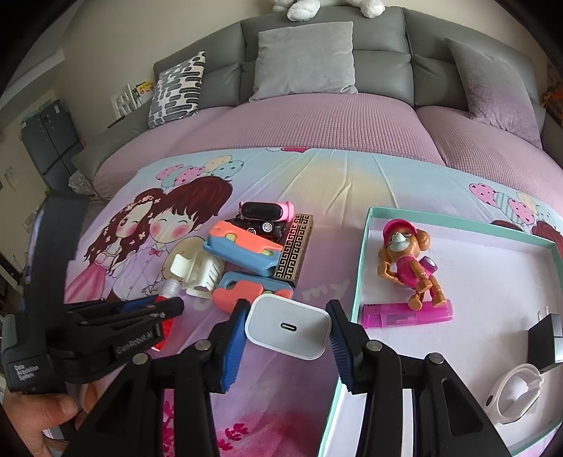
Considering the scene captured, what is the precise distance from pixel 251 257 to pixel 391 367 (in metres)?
0.15

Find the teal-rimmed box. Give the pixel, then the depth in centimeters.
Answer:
(360, 267), 16.0 centimeters

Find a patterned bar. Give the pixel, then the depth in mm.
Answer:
(293, 251), 206 mm

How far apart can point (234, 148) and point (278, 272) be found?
1.249ft

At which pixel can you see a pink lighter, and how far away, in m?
(408, 313), 0.143 m

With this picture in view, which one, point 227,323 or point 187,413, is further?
point 227,323

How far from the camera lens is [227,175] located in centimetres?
33.5

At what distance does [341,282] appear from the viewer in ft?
0.62

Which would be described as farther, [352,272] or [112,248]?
[112,248]

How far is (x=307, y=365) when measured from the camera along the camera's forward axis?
0.494 feet

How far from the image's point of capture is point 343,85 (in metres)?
0.57

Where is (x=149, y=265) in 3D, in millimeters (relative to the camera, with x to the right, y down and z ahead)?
(-181, 23, 247)

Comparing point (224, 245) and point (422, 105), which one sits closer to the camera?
point (224, 245)

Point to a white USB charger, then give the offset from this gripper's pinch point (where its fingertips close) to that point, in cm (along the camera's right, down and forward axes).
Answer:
(286, 327), offset (0.0, 0.4, -2.4)

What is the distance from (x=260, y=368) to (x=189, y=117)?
3.522ft

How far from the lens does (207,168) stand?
1.212ft

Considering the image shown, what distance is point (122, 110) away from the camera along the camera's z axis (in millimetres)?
1189

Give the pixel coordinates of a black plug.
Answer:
[547,332]

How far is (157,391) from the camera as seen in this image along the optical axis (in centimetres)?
5.8

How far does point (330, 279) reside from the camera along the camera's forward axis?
0.19 metres

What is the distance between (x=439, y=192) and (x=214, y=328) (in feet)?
0.98

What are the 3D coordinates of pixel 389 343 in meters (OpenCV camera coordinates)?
(0.081, 0.074, 0.142)
